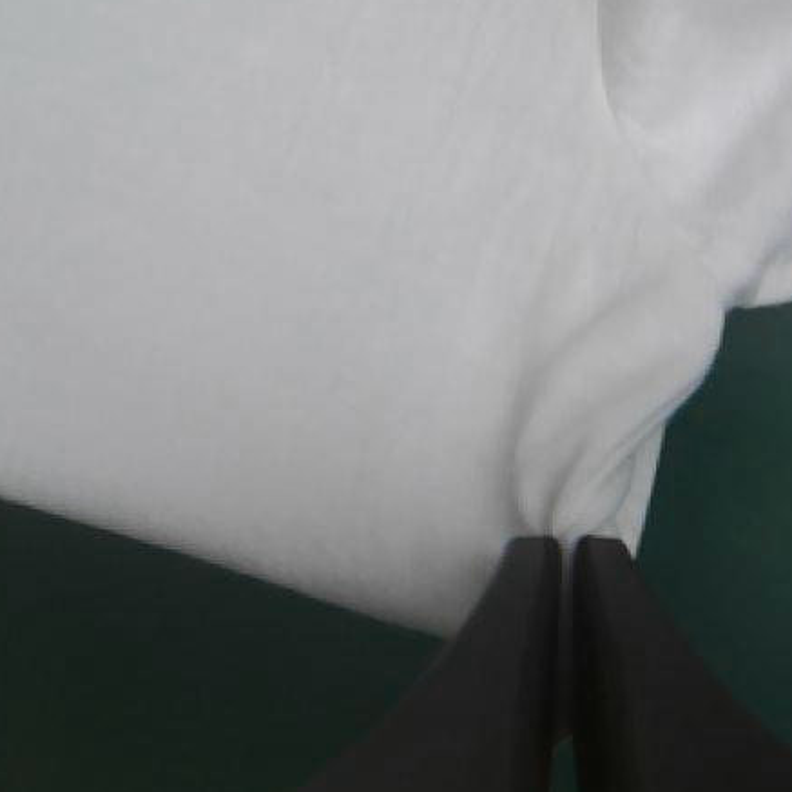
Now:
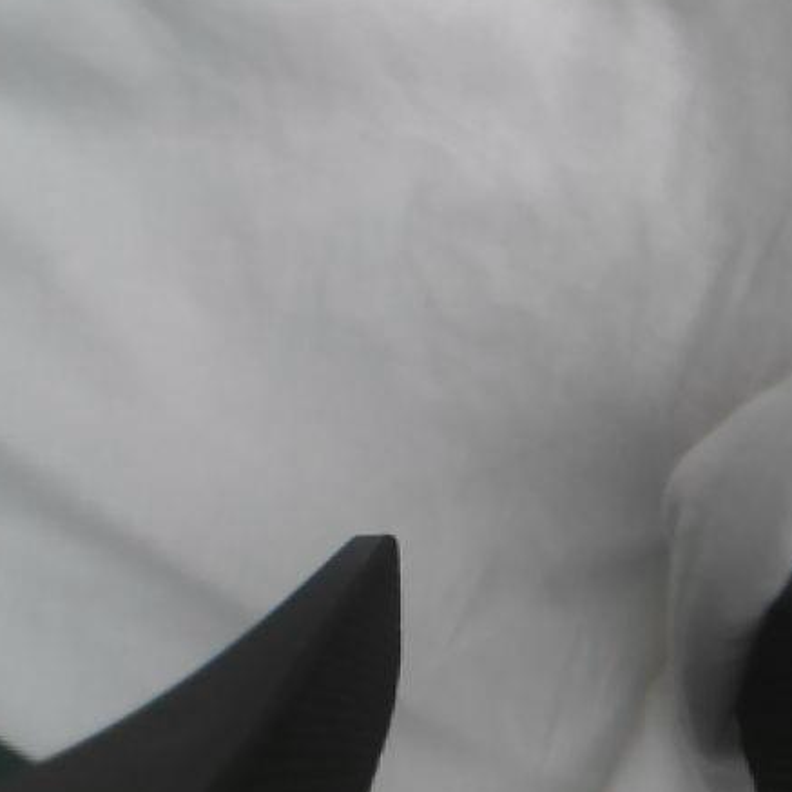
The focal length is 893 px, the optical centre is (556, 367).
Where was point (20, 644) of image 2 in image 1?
out of view
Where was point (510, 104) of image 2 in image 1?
out of view
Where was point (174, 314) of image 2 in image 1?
out of view
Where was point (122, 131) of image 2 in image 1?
out of view
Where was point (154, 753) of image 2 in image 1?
on the gripper
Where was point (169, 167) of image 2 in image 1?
out of view
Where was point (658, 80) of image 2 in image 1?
out of view
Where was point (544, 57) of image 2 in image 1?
out of view
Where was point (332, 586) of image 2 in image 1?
on the gripper
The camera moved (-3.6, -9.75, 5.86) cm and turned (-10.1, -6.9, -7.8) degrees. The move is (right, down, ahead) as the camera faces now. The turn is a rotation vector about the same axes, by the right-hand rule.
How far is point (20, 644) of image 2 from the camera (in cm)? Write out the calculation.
In image 1: out of view, so can't triangulate
Depth ≈ 20.0 cm
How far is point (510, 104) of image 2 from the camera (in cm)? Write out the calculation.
In image 1: out of view, so can't triangulate
Depth ≈ 13.4 cm
